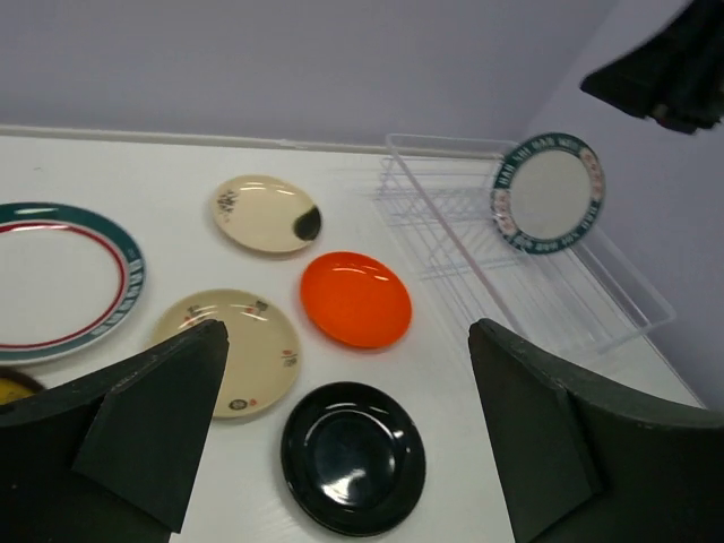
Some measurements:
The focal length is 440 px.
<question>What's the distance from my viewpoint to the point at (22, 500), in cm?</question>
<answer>The range from the camera to the point at (22, 500) is 6.4 cm.</answer>
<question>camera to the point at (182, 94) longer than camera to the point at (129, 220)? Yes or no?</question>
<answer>Yes</answer>
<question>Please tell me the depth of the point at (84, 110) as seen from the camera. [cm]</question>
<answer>The point at (84, 110) has a depth from the camera of 58.7 cm.</answer>
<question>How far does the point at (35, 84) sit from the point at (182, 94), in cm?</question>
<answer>The distance of the point at (182, 94) from the point at (35, 84) is about 17.1 cm.</answer>
